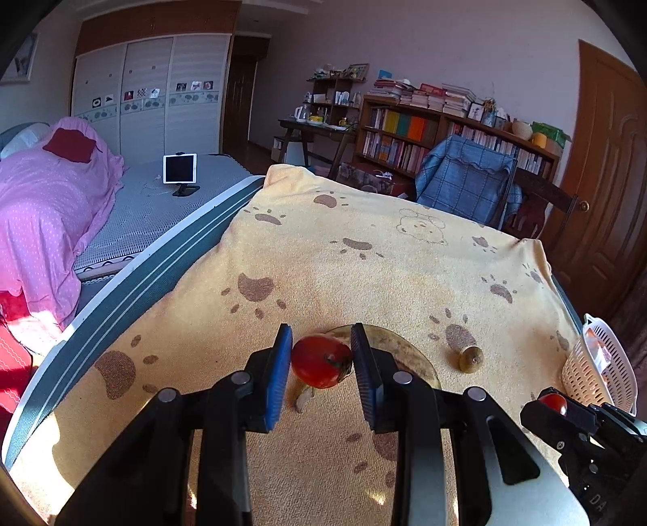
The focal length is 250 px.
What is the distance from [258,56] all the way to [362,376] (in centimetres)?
580.1

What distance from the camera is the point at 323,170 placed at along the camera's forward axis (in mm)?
2413

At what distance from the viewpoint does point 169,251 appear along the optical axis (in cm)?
29.9

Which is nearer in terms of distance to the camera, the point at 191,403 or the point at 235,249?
the point at 191,403

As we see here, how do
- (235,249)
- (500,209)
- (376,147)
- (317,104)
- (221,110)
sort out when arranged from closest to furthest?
(235,249)
(500,209)
(376,147)
(317,104)
(221,110)

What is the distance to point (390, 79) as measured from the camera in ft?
4.96

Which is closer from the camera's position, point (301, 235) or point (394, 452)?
point (394, 452)

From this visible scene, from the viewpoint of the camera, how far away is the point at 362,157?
2.03 meters

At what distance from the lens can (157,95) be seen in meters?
2.18

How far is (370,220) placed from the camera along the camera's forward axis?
0.42 metres

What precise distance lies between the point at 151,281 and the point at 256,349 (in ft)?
0.54

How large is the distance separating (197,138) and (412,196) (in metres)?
3.04

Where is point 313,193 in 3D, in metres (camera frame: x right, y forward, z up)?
(-0.015, 0.464, 0.142)

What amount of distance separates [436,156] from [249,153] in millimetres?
3421

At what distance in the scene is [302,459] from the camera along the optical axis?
0.441 ft

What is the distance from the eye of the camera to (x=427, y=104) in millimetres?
1342

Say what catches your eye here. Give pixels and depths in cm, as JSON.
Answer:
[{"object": "round red tomato", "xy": [322, 361], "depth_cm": 11.1}]

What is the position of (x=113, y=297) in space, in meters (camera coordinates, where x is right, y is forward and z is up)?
(-0.243, 0.214, -0.036)
